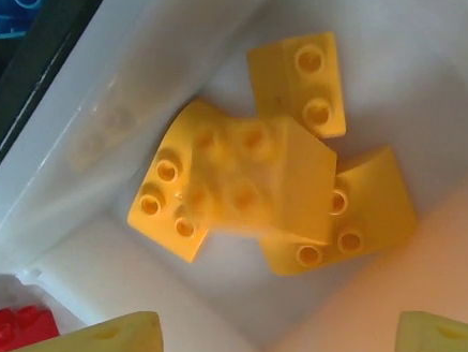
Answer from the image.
Input: With pixel columns counted from the left edge, is the black plastic bin at <53, 45>'s column minus the centre column positive or negative?
Output: negative
Input: For the part of the black plastic bin at <53, 45> to be kept by the crop, which half of the frame should be trimmed off, left or right?
Output: right
